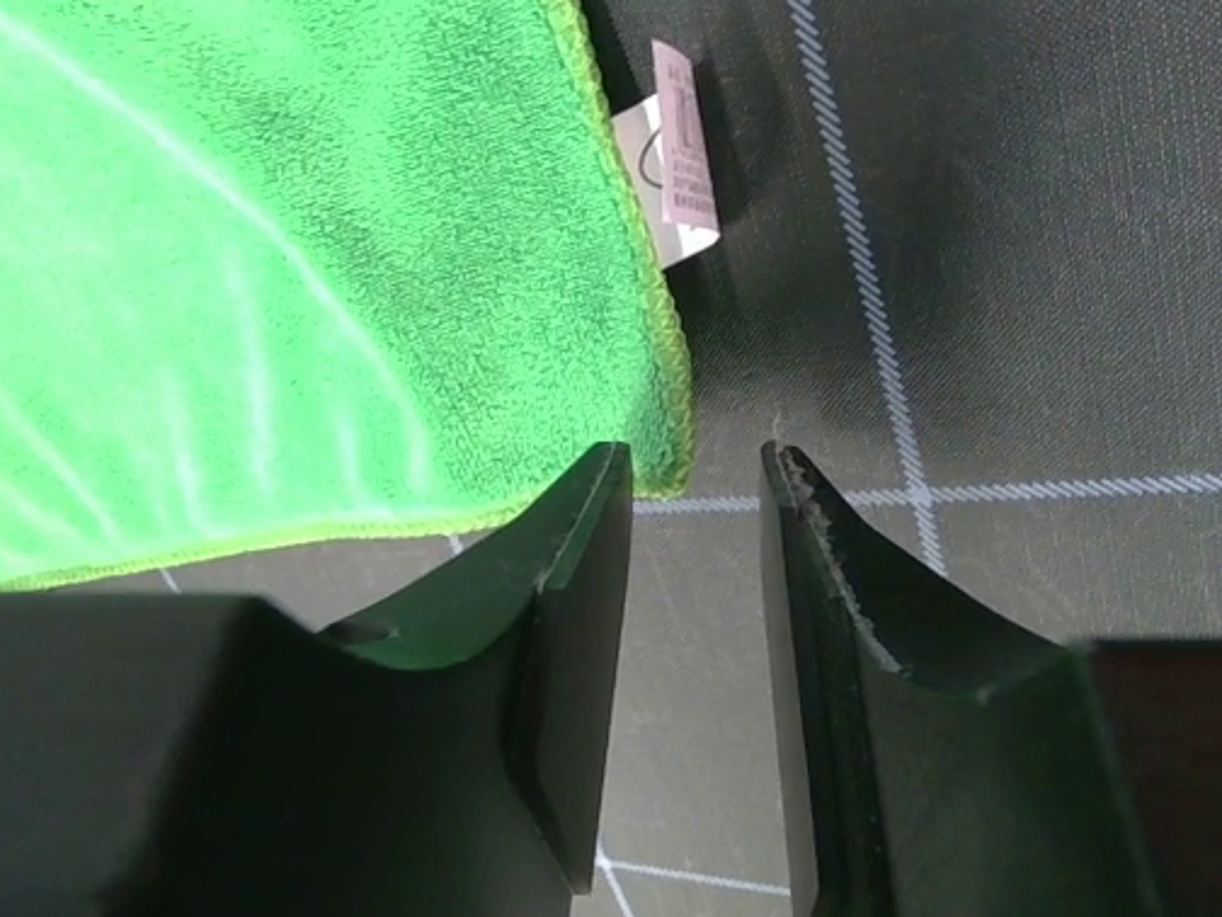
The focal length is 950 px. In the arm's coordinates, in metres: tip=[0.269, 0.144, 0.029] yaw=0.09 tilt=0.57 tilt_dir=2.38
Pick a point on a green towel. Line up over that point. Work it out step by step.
Green towel: pixel (294, 263)
Spot straight below the gripper: (736, 419)
Offset right in the picture ≈ -0.086 m
Offset up in the picture ≈ 0.020 m
Picture right, in the arm's axes = (cos(yaw), sin(yaw)) = (cos(0.09), sin(0.09)) = (0.996, 0.090)
Picture up, in the arm's axes = (-sin(yaw), cos(yaw)) = (-0.090, 0.996)
Move = offset right × picture right + offset up × picture up = -0.086 × (0.996, 0.090) + 0.020 × (-0.090, 0.996) = (-0.087, 0.012) m
Goal = tip + move = (0.269, 0.144) + (-0.087, 0.012) = (0.182, 0.156) m
Length of the move = √((-0.087)² + 0.012²) = 0.088 m
Lined up to begin with (within 0.02 m)? 0.088 ≥ 0.02, so no
